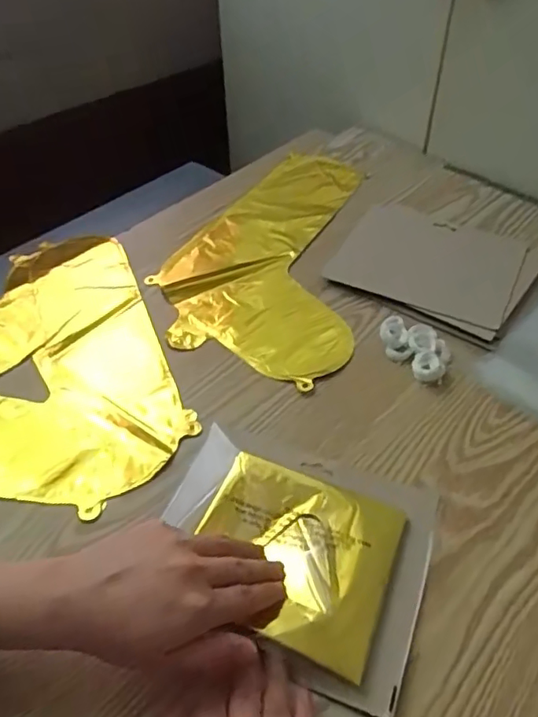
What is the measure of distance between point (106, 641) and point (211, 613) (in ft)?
0.193

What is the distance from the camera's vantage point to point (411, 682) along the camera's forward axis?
349mm

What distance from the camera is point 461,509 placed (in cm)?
43.7

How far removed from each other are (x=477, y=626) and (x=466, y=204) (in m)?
0.555

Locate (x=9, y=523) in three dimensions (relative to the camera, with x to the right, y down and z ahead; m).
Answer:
(-0.198, 0.126, 0.432)

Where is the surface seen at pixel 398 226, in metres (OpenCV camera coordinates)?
(0.159, -0.163, 0.698)

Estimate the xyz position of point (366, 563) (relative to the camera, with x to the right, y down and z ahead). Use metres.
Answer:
(0.068, 0.143, 0.396)

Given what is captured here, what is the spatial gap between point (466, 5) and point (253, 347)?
53.8 cm

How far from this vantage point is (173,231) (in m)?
0.735

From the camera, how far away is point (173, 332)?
577mm

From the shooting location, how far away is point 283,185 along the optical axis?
0.787 metres

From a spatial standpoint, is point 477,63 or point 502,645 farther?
point 477,63

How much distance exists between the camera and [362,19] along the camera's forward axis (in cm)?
137.7

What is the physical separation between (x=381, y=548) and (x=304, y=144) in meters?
0.642

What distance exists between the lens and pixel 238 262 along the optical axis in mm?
666

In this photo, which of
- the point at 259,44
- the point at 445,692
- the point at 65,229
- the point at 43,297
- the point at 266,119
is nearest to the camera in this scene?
the point at 445,692

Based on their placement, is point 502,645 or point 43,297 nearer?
point 502,645

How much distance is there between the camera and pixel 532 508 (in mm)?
438

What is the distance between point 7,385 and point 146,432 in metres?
0.148

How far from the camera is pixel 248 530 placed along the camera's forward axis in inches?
16.45

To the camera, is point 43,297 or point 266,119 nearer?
point 43,297

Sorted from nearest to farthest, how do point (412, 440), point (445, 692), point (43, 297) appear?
point (445, 692) < point (412, 440) < point (43, 297)

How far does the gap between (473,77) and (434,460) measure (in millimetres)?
592
